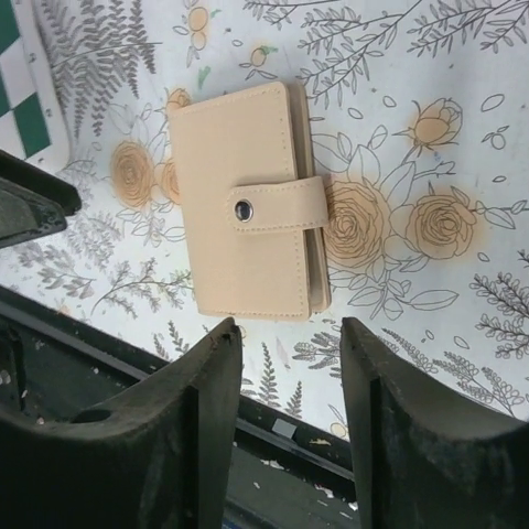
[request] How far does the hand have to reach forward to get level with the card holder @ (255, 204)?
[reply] The card holder @ (255, 204) is 7.5 centimeters ahead.
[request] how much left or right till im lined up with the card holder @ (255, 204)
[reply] About 1.6 centimeters left, I think.
